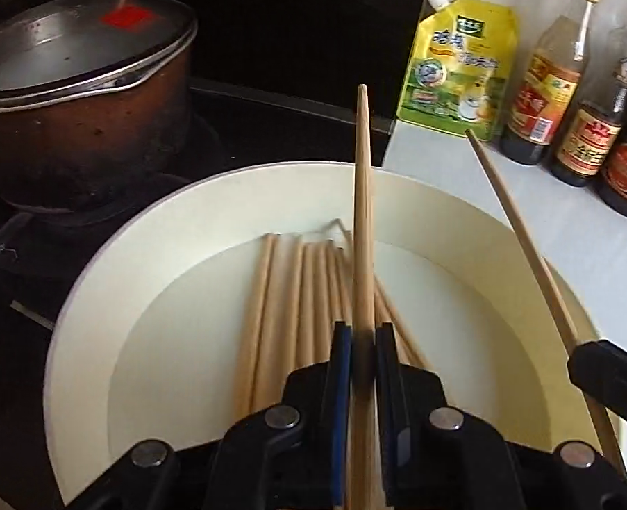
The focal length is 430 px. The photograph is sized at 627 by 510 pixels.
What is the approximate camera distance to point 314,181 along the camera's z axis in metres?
0.286

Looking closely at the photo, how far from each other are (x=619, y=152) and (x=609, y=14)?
0.585ft

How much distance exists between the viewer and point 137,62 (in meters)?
0.210

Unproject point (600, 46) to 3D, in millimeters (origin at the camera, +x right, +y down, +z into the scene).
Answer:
(330, -242, 369)

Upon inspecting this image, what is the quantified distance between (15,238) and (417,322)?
11.26 inches

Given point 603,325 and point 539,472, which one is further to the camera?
point 603,325

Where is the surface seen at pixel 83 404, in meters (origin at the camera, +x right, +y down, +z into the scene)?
(-0.114, 0.074, 0.178)

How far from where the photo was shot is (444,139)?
0.490 m

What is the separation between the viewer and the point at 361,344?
0.409 ft

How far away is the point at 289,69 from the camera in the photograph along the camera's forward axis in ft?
1.560

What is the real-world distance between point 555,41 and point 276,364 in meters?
0.435

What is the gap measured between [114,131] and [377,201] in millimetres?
182

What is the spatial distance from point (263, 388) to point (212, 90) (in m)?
0.416

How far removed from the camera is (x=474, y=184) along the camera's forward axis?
1.410 ft

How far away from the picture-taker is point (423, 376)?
95 millimetres

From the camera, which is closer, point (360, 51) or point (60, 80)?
point (60, 80)

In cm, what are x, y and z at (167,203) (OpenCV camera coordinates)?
(-8.7, -2.9, 24.1)

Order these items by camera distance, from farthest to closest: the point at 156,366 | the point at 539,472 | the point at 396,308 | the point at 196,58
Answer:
1. the point at 196,58
2. the point at 396,308
3. the point at 156,366
4. the point at 539,472

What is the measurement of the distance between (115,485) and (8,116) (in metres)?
0.225

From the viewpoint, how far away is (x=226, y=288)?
0.273 m

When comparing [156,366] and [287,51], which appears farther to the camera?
[287,51]

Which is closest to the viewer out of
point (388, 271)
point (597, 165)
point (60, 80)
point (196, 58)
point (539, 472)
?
point (539, 472)

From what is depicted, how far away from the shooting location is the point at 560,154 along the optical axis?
45.3cm
